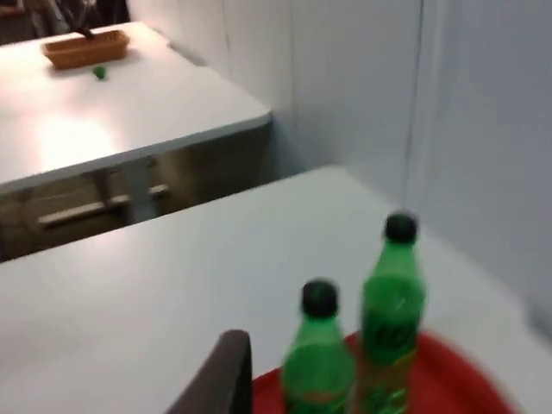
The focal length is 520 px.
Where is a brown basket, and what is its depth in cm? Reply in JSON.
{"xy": [84, 48], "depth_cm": 180.3}
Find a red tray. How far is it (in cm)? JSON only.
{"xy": [457, 379], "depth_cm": 61.6}
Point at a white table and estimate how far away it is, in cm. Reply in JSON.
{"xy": [173, 285], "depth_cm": 80.1}
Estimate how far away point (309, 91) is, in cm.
113.5
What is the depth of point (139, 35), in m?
2.178
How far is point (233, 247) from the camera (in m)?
0.880
